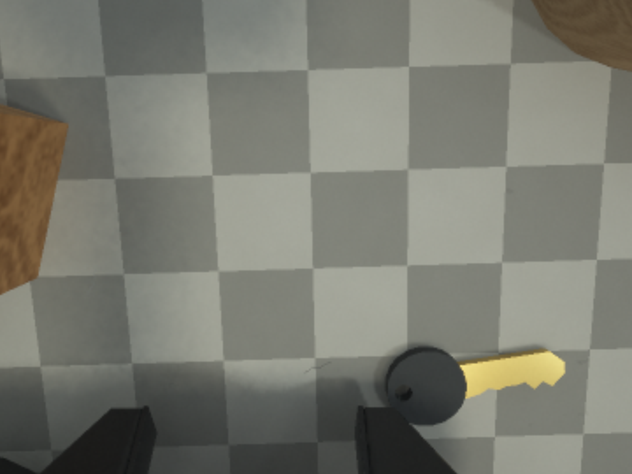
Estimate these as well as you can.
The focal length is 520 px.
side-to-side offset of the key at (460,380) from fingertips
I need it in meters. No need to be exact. 0.05 m right
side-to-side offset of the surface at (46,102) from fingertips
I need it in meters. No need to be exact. 0.04 m left
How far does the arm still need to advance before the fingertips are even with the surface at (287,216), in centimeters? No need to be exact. approximately 3 cm
